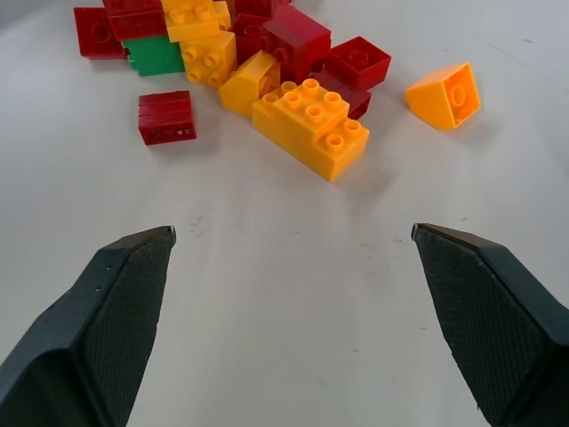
- Depth estimate for the point at (286, 247), please. Answer in centimeters.
- 18.2 cm.
- What is the distance between the point at (140, 108) and the point at (444, 291), measured point to point (centimeters)?
- 19.0 cm.
- Could you estimate how far the point at (140, 108) is from the camera (centimeters)?
- 20.6 cm.
- Check whether the point at (444, 291) lies at a greater depth than the point at (141, 101).
- No.
- how far away is the point at (396, 182) from the camera in this shot
Answer in centimeters.
- 20.7 cm.
- How far away does the point at (500, 360) sit from the point where this was shot (centimeters)?
- 6.6 cm.
